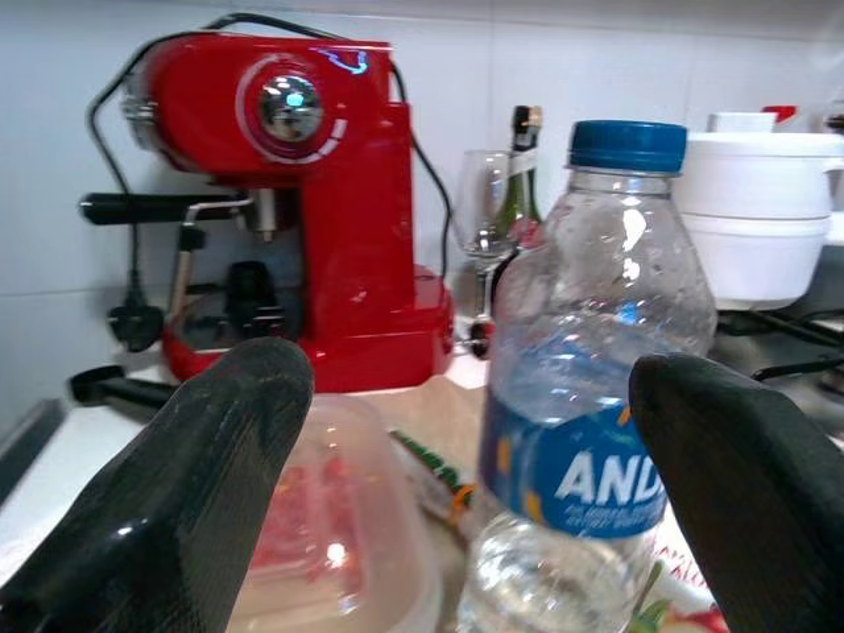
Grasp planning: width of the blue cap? The width of the blue cap is 12 mm.
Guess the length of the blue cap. At its longest, the blue cap measures roughly 29 mm.
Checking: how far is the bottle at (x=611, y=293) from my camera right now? Relative to the camera, the bottle at (x=611, y=293) sits at a depth of 144 mm.
